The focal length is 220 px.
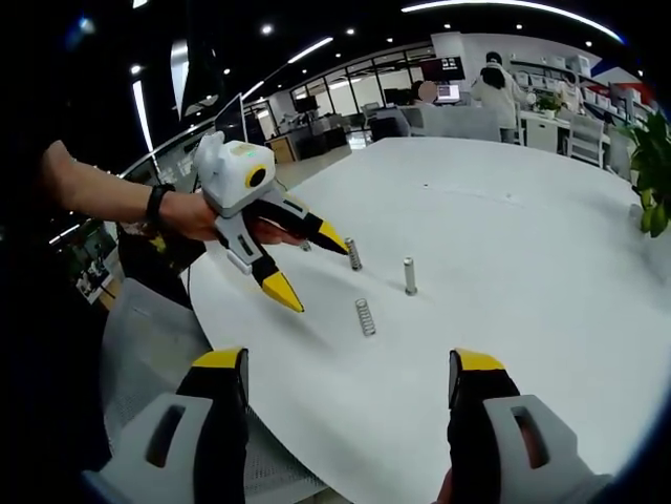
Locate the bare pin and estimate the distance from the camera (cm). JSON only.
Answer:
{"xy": [409, 276], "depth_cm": 27.2}

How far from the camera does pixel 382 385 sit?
0.206 metres

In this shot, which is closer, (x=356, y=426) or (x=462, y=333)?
(x=356, y=426)

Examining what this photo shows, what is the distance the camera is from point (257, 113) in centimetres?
470.5

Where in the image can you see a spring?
[353,253]

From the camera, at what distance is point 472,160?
0.617 m

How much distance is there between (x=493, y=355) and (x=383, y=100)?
626.4 cm

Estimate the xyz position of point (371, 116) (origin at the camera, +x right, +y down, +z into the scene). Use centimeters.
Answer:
(63.4, -335.4, 452.0)

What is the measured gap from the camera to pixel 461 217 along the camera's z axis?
0.390 m

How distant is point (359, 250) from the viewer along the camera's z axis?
398 mm

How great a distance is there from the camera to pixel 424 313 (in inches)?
10.33

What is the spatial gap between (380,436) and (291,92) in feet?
22.206

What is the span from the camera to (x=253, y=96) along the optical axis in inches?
173.43

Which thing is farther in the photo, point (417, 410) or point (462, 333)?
point (462, 333)

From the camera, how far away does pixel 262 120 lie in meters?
4.837

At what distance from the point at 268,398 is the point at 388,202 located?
464 millimetres

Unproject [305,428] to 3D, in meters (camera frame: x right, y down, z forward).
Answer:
(-0.043, 0.186, 0.183)

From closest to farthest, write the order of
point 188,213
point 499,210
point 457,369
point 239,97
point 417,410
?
point 457,369 < point 417,410 < point 188,213 < point 499,210 < point 239,97

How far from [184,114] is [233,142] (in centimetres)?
616.3
